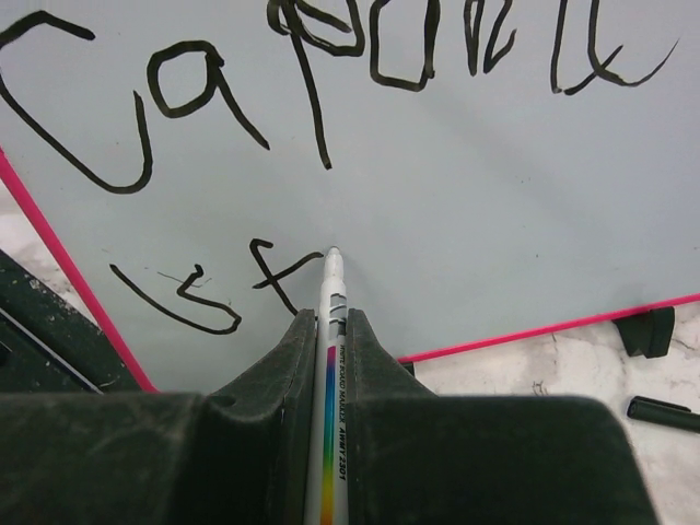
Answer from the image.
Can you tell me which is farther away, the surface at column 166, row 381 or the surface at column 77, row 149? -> The surface at column 166, row 381 is more distant.
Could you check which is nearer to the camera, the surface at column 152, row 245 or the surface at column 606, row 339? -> I'd say the surface at column 152, row 245.
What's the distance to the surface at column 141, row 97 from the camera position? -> Looks like 15.1 cm.
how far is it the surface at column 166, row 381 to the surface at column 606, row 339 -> Just about 26.2 cm.
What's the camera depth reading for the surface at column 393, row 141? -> It's about 17.4 cm away.
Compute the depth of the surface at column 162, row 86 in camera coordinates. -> About 15.0 cm.
